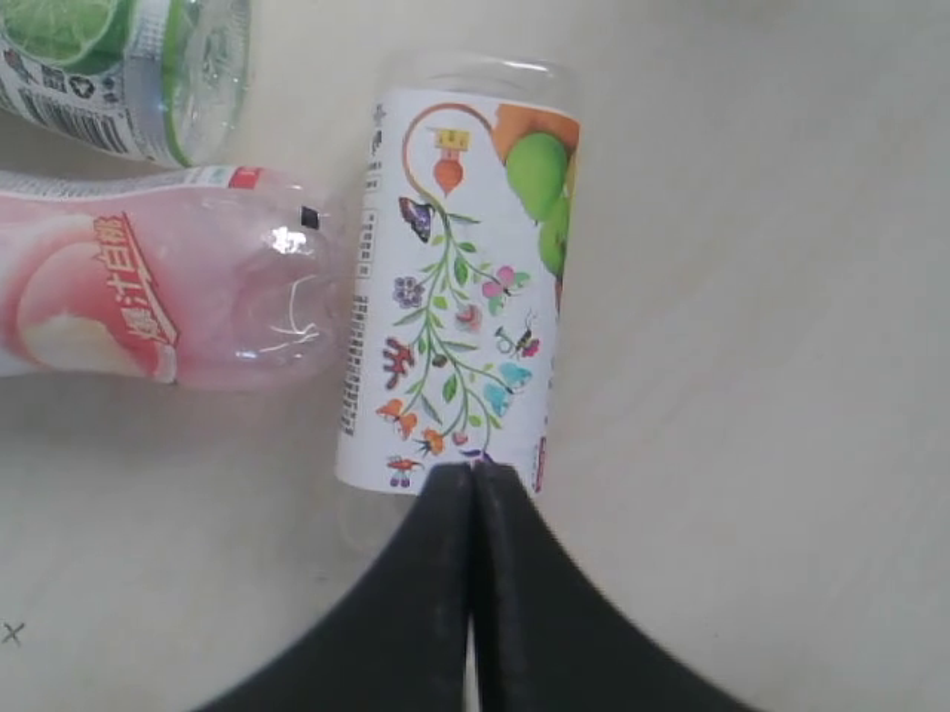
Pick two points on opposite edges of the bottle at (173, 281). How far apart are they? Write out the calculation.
True size ~ 5.7 cm
Endpoints: (173, 174), (173, 381)
Size in the image = 381 - 174 = 207 px
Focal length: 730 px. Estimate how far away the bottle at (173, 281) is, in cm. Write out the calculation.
Distance from the camera = focal length * true size / size in the image = 730 * 5.7 / 207 = 20.1 cm
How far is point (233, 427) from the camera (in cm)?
25.6
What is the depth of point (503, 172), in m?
0.20
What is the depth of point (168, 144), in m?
0.20
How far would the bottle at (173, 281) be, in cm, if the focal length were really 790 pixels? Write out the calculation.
Distance from the camera = focal length * true size / size in the image = 790 * 5.7 / 207 = 21.8 cm
